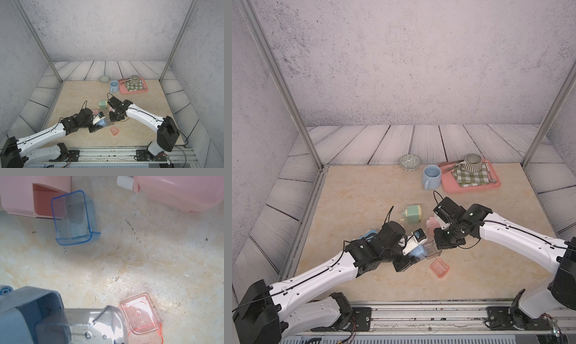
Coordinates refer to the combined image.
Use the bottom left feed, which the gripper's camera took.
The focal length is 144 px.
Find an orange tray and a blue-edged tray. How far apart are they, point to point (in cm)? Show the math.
Orange tray: at (141, 325), depth ≈ 22.0 cm
Blue-edged tray: at (74, 216), depth ≈ 20.4 cm
Gap across the image ≈ 17.9 cm
Depth gap = 22.0 - 20.4 = 1.6 cm
Total distance = sqrt(gap across the image^2 + depth gap^2) = sqrt(17.9^2 + 1.6^2) = 18.0 cm
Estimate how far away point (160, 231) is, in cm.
18.0
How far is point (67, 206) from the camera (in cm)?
20.3
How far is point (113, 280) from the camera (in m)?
0.21
